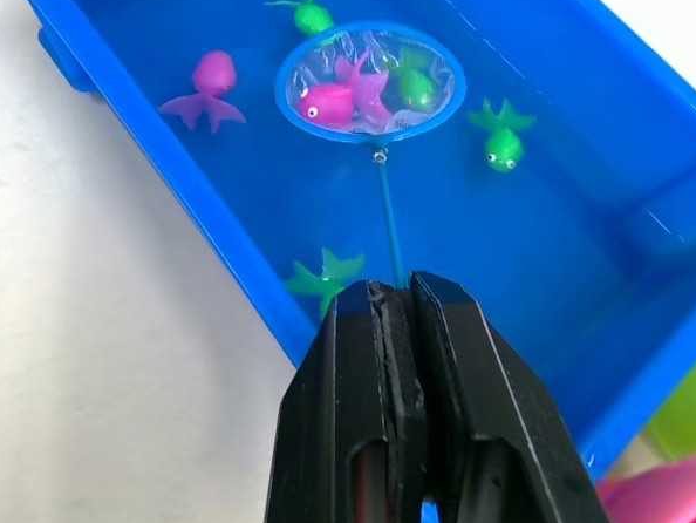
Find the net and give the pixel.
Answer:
[369,81]

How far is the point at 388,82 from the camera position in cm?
19.2

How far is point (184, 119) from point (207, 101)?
0.014 m

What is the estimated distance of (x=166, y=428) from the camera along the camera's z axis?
180 millimetres

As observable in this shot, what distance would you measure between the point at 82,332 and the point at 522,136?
0.221 m

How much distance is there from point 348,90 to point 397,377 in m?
0.154

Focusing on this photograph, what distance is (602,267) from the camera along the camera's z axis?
213 millimetres

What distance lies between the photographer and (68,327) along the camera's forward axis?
0.186 metres

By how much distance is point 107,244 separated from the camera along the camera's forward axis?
19.8 centimetres

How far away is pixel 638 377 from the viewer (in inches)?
5.52

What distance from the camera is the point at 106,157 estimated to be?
0.211m

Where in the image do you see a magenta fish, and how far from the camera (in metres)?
(328, 103), 0.188 metres

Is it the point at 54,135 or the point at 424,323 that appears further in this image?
the point at 54,135

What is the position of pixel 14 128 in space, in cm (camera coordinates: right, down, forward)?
(-15.5, -6.2, 21.1)

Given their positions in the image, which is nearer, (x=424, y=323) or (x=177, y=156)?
(x=424, y=323)

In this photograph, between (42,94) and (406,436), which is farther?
(42,94)

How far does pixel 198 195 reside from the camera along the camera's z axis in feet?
0.478

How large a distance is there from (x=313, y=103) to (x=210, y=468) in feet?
0.490

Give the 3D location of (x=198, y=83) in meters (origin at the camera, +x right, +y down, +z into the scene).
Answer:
(-0.069, -0.083, 0.211)
